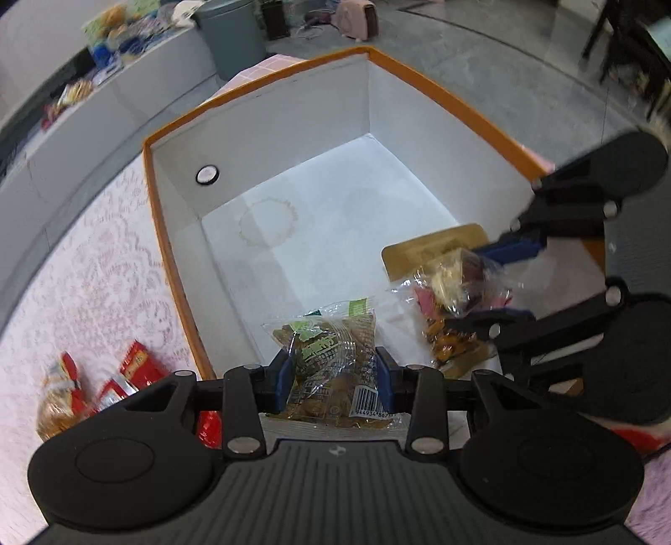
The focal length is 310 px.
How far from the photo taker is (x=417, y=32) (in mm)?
1227

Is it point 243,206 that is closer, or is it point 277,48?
point 243,206

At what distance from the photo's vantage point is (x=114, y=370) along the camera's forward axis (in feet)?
0.76

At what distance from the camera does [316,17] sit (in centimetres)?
135.4

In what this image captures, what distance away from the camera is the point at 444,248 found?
0.726 ft

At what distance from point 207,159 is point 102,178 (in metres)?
1.20

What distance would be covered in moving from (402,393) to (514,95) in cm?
135.6

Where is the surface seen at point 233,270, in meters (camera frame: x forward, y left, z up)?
(0.263, 0.090, 0.008)

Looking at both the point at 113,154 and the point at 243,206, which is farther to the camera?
the point at 113,154

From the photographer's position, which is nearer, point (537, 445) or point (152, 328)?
point (537, 445)

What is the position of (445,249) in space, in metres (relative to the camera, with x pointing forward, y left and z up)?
(0.221, -0.080, 0.022)

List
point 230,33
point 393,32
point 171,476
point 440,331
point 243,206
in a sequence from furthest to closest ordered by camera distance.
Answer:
point 393,32
point 230,33
point 243,206
point 440,331
point 171,476

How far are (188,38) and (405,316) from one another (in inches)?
57.41

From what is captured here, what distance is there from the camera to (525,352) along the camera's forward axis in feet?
0.37

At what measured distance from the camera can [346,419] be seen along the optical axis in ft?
0.41

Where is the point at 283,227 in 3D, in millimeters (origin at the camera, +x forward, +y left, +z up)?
(276, 48, 47)

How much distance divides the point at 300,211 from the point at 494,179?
0.17 metres

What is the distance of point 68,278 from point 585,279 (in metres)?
0.51

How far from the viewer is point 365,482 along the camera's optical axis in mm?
51

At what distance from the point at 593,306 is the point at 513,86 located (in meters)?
1.38

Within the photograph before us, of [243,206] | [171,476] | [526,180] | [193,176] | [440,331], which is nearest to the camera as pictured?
[171,476]

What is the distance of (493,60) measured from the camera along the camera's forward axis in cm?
108.3

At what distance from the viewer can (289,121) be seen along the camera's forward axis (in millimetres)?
253
